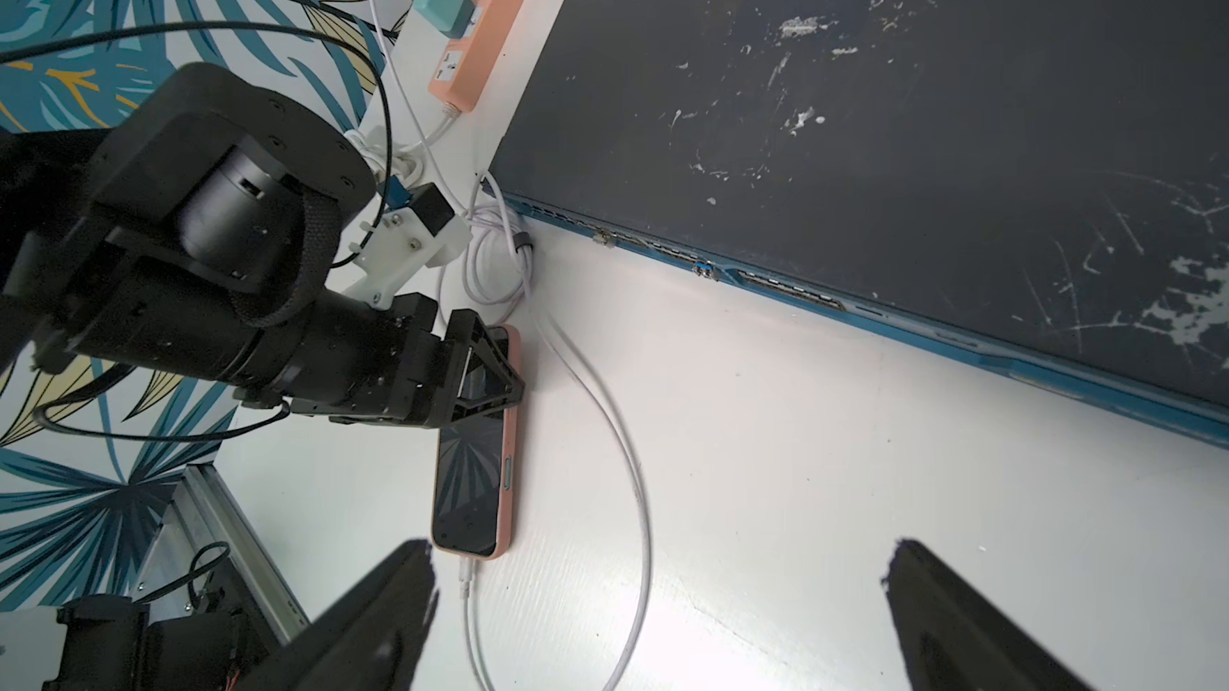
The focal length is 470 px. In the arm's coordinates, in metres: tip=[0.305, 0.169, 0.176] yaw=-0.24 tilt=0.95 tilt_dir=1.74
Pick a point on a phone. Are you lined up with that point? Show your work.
Phone: at (476, 446)
Where the gripper would land, going straight down: (824, 528)
Error right in the image ≈ -0.231 m
Error up in the image ≈ 0.043 m
Image right, in the arm's axes = (cos(yaw), sin(yaw)) = (cos(-0.24), sin(-0.24)) = (0.971, -0.238)
Image up, in the arm's axes = (-sin(yaw), cos(yaw)) = (0.238, 0.971)
Move = error right × image right + error up × image up = -0.231 × (0.971, -0.238) + 0.043 × (0.238, 0.971) = (-0.214, 0.097) m
Target = tip + move = (0.305, 0.169) + (-0.214, 0.097) = (0.091, 0.266) m
Length of the move = √((-0.214)² + 0.097²) = 0.235 m
Lined up (within 0.02 m)? 0.235 ≥ 0.02, so no
